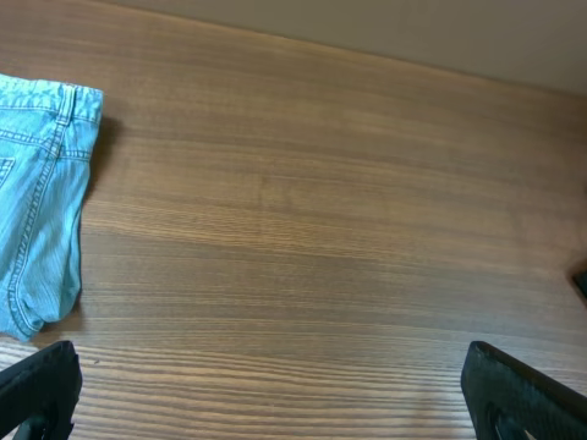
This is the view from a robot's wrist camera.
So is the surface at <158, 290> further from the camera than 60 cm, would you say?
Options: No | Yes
No
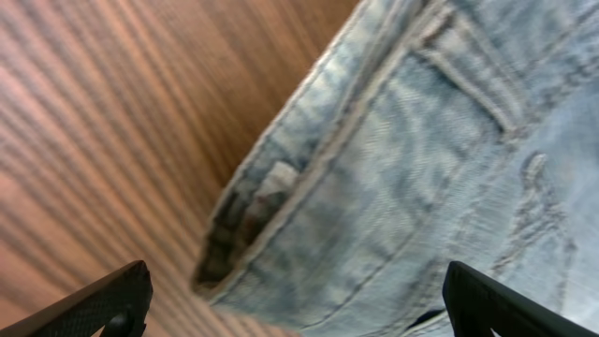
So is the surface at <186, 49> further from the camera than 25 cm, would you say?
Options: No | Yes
No
